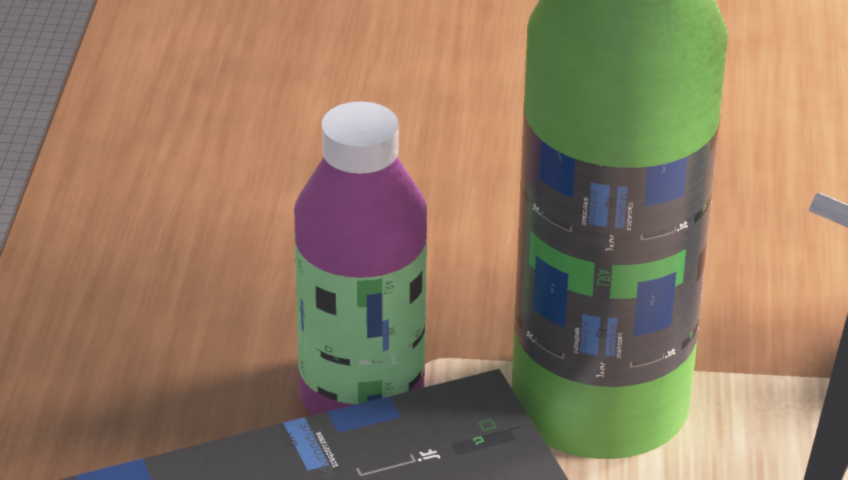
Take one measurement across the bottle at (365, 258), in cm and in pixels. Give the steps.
True size ≈ 5.3 cm
Edges: (295, 258), (426, 258)
Apparent size = 426 − 295 = 131 px
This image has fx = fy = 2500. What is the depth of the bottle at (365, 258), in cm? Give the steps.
Distance from the camera = focal length × true size ÷ apparent size = 2500 × 5.3 ÷ 131 = 101.1 cm
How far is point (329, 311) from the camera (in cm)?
100.7
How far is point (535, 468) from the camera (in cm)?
99.4
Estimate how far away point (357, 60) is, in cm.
126.0
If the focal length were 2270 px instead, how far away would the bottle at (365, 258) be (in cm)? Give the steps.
Distance from the camera = focal length × true size ÷ apparent size = 2270 × 5.3 ÷ 131 = 91.8 cm
